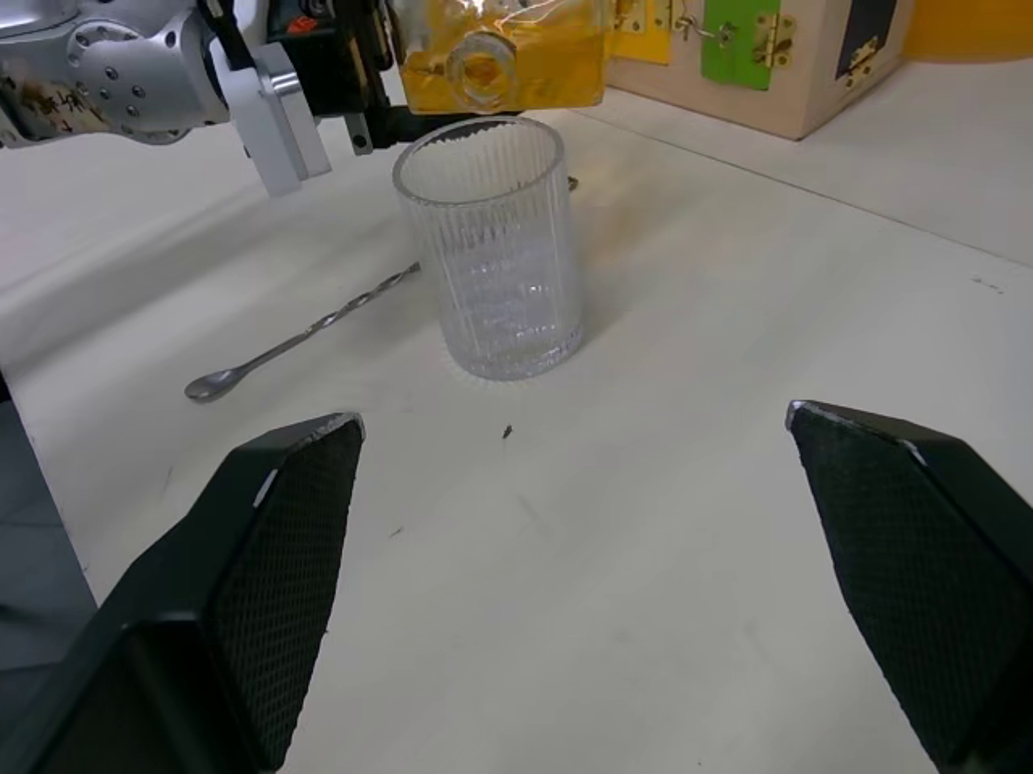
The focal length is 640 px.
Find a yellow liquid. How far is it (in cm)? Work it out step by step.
Position in the image: (557, 44)
Endpoints: (409, 56), (604, 56)
Size in pixels = 604 - 409 = 195 px
True size ≈ 7.9 cm
Depth = focal length × true size / size in pixels = 640 × 7.9 / 195 = 25.9 cm
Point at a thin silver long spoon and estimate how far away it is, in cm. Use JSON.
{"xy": [210, 387], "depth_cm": 31.0}
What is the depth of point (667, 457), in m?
0.245
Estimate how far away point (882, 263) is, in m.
0.296
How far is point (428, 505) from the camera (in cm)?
24.8
